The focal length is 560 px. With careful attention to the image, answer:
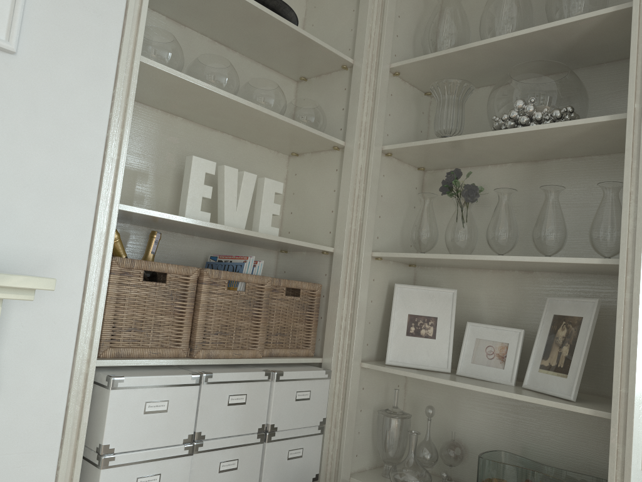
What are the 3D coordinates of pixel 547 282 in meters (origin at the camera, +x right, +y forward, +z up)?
(0.79, 1.95, -0.15)

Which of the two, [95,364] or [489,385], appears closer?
[95,364]

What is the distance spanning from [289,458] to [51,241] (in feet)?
3.38

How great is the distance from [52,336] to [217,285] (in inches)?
20.7

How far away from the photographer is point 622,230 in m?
1.46

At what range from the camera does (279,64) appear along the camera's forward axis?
87.8 inches

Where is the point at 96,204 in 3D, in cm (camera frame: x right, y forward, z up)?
(-56, 138, 9)

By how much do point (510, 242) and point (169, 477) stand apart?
1.28 meters

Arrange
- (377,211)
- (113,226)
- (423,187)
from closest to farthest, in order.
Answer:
(113,226) < (377,211) < (423,187)

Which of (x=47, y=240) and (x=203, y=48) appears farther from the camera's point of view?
(x=203, y=48)

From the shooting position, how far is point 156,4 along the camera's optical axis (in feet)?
6.08

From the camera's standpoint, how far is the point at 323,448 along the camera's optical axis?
1972 millimetres

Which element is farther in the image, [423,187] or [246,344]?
[423,187]

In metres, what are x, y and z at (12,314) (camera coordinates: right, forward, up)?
(-0.69, 1.24, -0.16)

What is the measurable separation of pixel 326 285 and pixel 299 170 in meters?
0.51

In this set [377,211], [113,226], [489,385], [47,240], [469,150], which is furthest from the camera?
[377,211]

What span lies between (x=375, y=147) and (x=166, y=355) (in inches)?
41.8

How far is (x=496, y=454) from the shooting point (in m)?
1.87

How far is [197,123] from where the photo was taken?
2.03 metres

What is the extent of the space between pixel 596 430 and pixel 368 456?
2.64 feet

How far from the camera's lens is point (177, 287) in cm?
164

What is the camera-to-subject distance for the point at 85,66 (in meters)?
1.35

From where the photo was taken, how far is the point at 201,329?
166 centimetres
